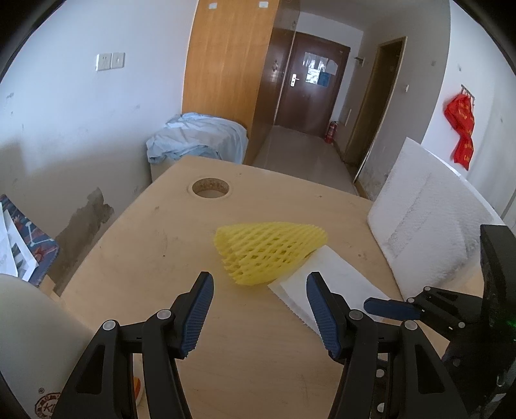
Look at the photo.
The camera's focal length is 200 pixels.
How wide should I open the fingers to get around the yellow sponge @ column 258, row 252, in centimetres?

roughly 5.4 cm

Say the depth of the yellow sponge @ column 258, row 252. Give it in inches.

roughly 6.5 in

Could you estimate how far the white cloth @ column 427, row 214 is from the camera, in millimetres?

roughly 173 mm

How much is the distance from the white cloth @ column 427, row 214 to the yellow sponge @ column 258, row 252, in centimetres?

roughly 20.4 cm

